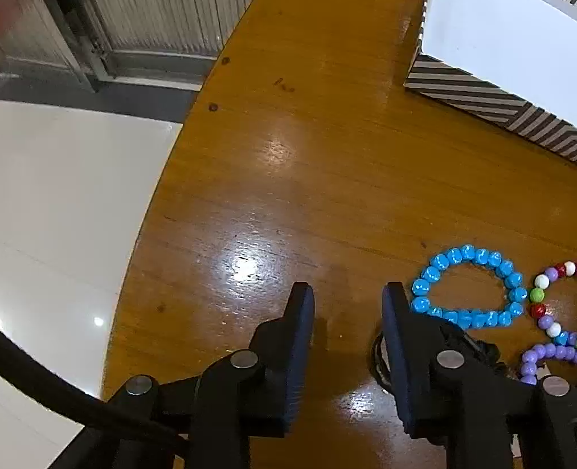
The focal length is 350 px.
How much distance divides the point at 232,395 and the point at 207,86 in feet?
0.663

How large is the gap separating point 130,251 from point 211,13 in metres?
0.739

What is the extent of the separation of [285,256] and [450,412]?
0.130 meters

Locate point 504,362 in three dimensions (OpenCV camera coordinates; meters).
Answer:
(0.120, 0.078, 0.164)

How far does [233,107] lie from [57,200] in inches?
46.17

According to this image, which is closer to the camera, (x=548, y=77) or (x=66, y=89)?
(x=548, y=77)

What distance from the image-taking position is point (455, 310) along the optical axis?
0.174m

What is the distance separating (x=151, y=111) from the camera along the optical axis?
45.02 inches

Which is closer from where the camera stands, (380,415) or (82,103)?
(380,415)

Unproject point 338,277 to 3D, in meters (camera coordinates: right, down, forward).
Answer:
(0.026, 0.023, 0.182)

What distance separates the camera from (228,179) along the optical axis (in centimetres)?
19.8

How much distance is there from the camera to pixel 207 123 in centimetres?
20.8

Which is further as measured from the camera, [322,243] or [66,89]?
[66,89]

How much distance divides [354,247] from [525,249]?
111 millimetres

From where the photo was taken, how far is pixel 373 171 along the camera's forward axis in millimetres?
198

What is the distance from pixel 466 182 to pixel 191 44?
1076 millimetres

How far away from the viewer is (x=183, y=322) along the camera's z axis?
0.177 metres

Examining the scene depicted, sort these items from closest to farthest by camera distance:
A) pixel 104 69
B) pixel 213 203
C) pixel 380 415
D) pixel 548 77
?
pixel 380 415 < pixel 213 203 < pixel 548 77 < pixel 104 69

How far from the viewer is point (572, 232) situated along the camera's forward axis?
0.605 feet

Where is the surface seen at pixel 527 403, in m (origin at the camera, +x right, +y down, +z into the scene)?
(0.054, 0.042, 0.061)

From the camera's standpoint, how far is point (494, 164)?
19.9 centimetres

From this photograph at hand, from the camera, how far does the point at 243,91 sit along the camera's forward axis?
0.215 metres

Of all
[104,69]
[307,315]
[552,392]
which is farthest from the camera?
[104,69]
